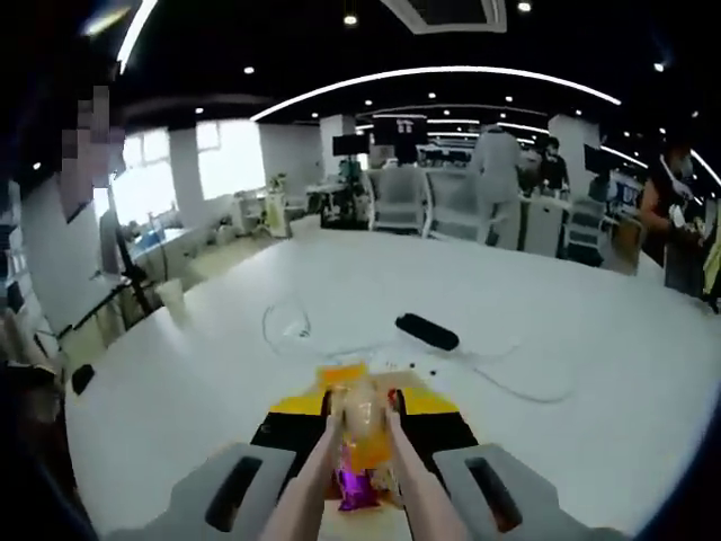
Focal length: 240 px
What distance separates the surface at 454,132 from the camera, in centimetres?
~459.8 centimetres.

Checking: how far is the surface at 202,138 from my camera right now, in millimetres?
~3260 millimetres.

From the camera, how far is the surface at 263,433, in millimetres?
~64 millimetres.

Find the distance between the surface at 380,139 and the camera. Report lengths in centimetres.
~227.4 centimetres.

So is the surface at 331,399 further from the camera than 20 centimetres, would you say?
No.

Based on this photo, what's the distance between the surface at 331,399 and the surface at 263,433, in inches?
~1.5 inches.

